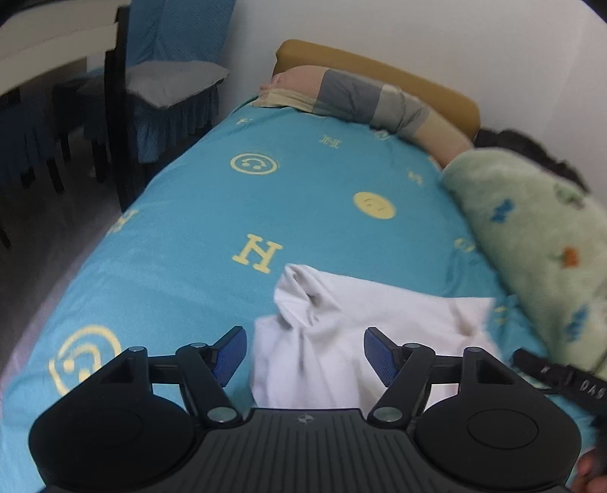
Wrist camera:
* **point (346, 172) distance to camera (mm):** 493
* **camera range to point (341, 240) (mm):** 365
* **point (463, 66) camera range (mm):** 801
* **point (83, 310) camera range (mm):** 214
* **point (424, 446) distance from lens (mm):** 47
